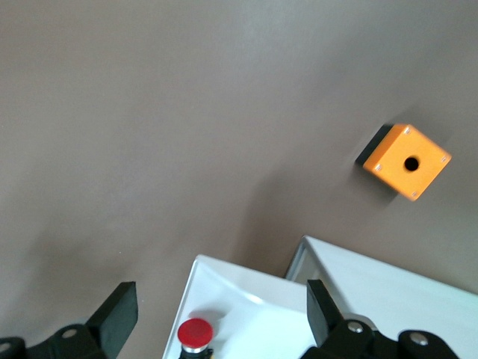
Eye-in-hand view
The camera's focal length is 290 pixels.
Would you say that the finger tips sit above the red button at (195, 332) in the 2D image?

yes

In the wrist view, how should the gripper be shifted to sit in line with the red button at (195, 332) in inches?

left: 1.5in; down: 4.7in

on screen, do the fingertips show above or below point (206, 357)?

above

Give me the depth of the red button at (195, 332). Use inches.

around 12.2in

